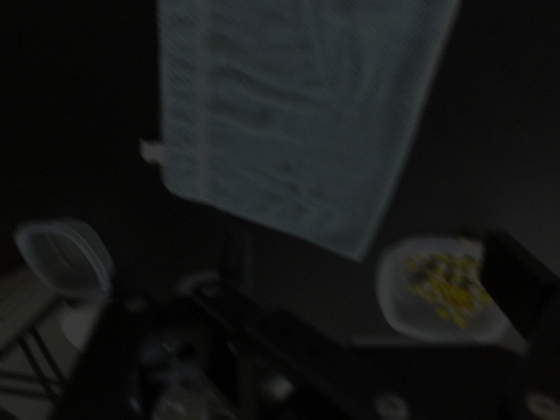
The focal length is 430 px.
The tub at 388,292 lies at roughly sixty-one centimetres from the camera.
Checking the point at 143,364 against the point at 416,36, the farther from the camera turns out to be the point at 416,36.
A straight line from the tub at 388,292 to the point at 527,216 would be twenty centimetres long.
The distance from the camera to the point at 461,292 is sixty centimetres.
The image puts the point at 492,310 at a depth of sixty-one centimetres.
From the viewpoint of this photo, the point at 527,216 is fifty-three centimetres away.
